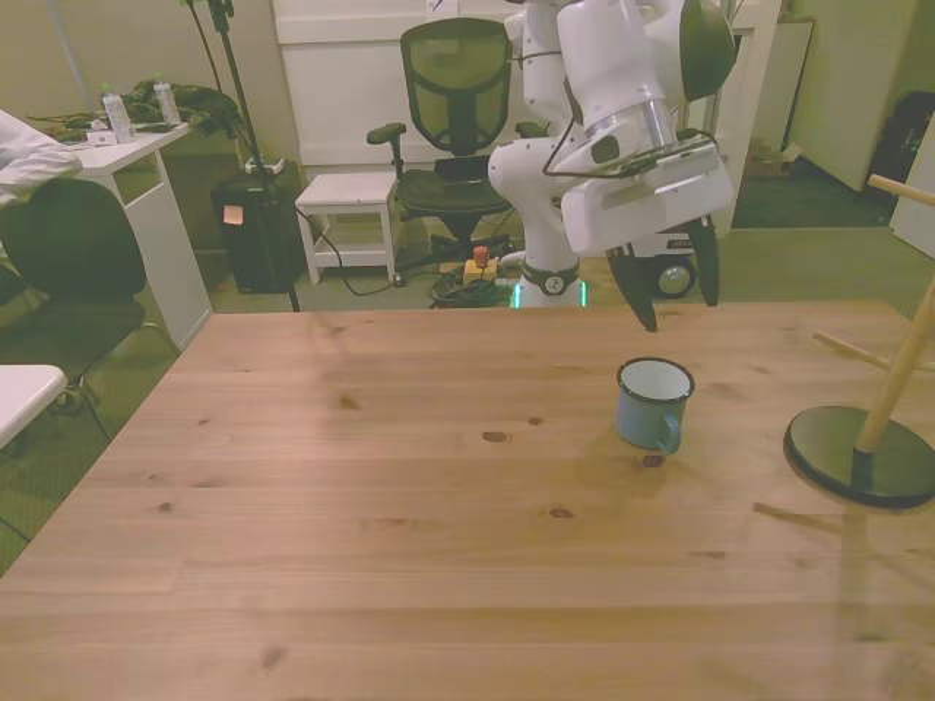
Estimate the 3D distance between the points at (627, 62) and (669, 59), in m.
0.090
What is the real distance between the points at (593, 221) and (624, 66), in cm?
15.2
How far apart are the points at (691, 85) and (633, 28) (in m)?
0.112
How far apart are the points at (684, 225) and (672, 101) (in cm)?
14.3
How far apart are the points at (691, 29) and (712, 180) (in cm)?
15.8
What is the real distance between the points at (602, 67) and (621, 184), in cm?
11.4
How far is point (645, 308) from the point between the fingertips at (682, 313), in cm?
5.6
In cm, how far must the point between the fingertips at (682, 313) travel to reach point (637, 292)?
6.9
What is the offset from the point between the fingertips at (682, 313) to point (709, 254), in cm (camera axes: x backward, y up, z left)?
0.3, 6.4, -2.8
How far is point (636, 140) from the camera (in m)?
0.573
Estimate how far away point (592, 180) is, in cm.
57.3
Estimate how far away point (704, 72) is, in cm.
62.1
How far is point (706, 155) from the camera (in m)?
0.626
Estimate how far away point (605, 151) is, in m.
0.570
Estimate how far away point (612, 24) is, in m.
0.562
